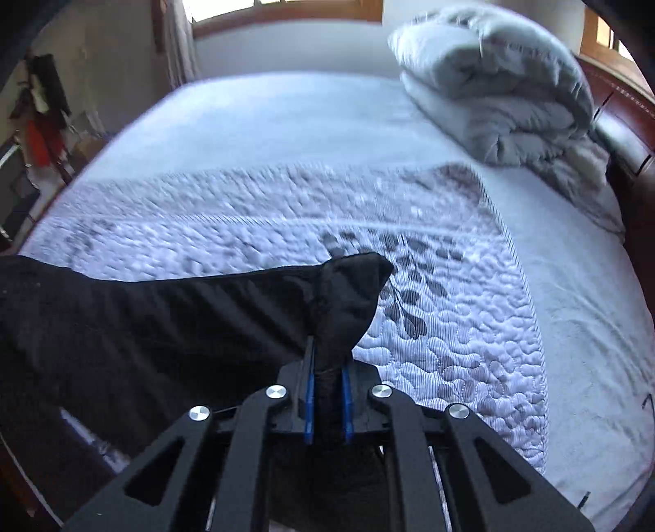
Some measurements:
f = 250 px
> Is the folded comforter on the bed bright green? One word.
No
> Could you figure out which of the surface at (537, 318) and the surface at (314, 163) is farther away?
The surface at (314, 163).
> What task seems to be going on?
Handling black cloth over a bed
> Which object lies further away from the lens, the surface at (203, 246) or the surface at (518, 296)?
The surface at (203, 246).
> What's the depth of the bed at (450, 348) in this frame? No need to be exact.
Roughly 24 centimeters.
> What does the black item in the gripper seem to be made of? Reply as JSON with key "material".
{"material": "fabric"}
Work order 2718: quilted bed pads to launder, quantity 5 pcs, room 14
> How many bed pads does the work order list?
The work order lists 5 pcs.
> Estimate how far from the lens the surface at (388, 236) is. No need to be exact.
Roughly 34 centimeters.
